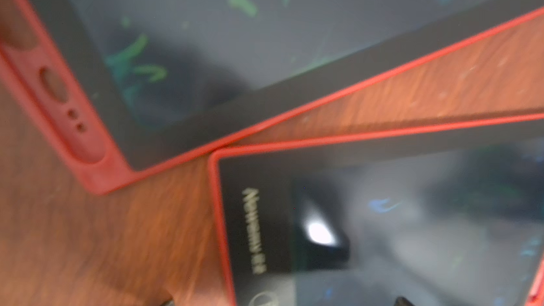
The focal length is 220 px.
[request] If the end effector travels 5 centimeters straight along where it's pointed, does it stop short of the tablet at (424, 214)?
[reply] no
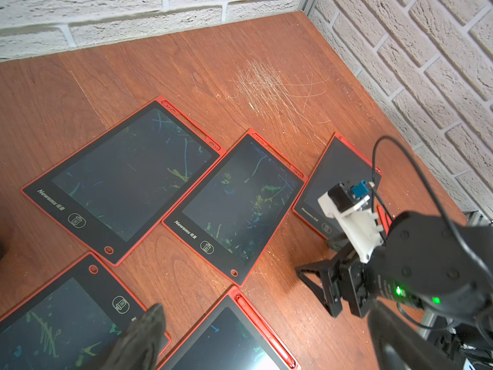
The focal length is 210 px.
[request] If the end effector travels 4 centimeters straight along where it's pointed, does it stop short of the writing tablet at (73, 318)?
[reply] yes
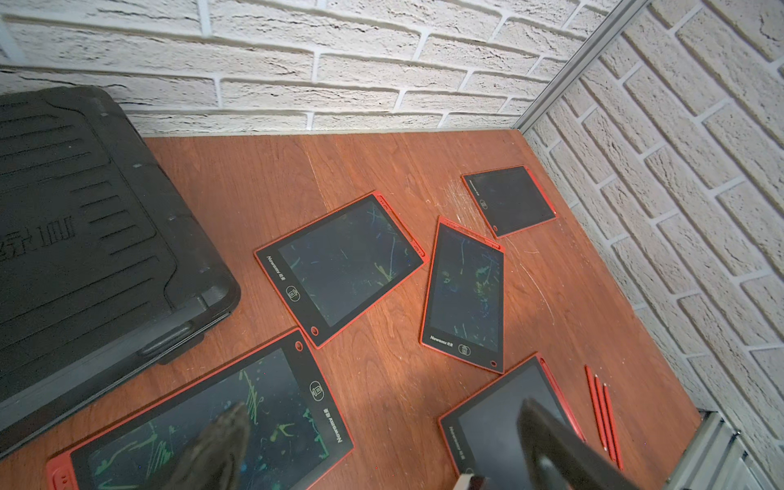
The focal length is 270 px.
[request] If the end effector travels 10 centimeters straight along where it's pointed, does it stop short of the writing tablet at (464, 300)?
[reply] yes
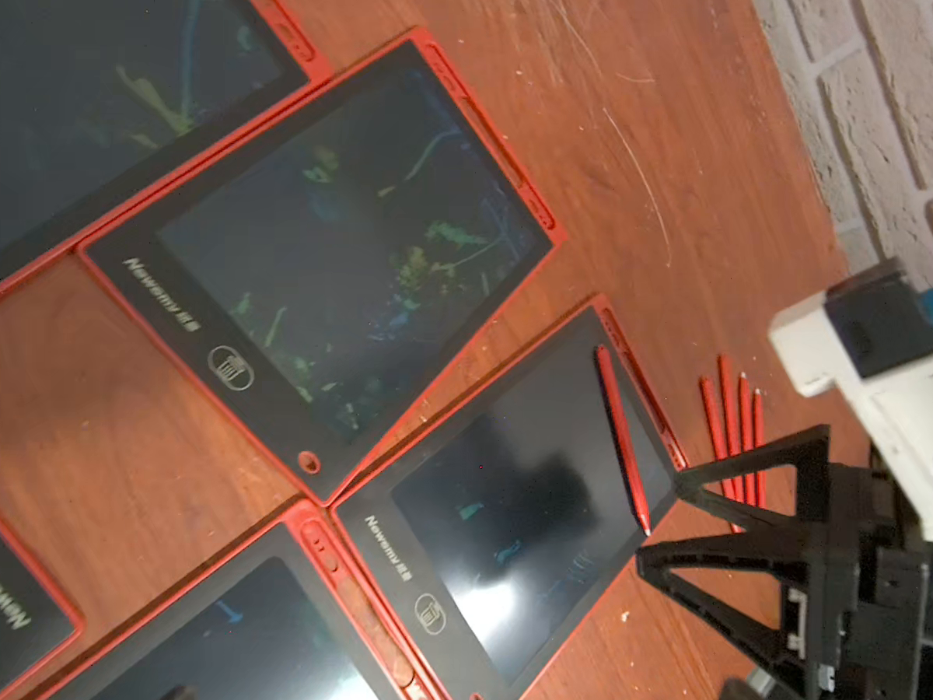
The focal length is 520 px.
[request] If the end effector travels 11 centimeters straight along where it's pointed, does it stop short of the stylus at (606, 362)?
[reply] yes
